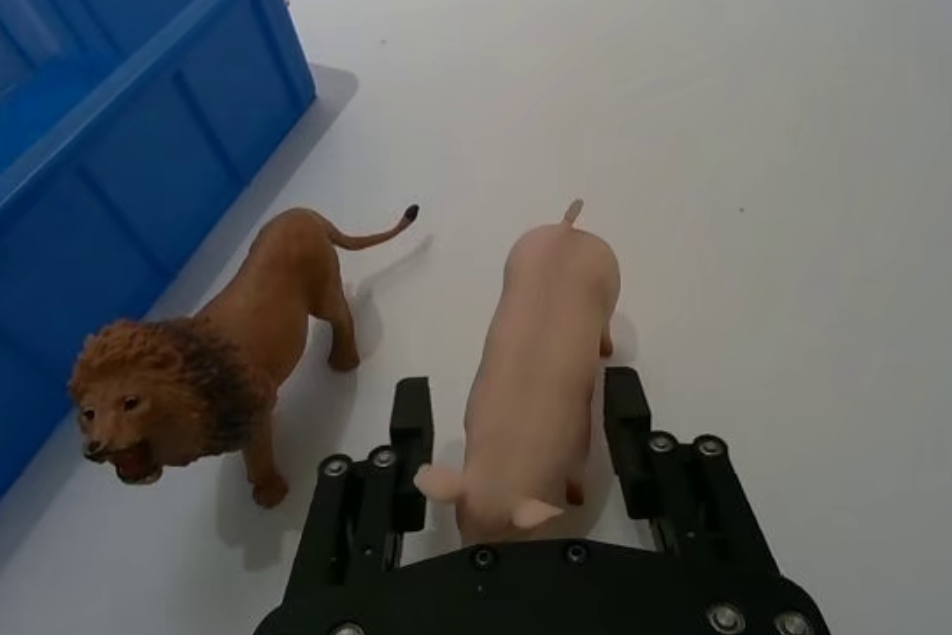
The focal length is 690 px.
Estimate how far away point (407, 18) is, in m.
0.341
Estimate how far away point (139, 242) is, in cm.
22.4
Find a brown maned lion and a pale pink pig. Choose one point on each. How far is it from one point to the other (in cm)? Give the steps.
Brown maned lion: pixel (221, 360), depth ≈ 15.0 cm
Pale pink pig: pixel (537, 360), depth ≈ 16.1 cm
Gap in the image plane ≈ 6.9 cm
Depth gap = 16.1 - 15.0 = 1.1 cm
Total distance = √(gap in the image plane² + depth gap²) = √(6.9² + 1.1²) = 7.0 cm
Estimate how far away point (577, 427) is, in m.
0.159
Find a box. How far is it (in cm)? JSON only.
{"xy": [118, 153], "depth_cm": 20.8}
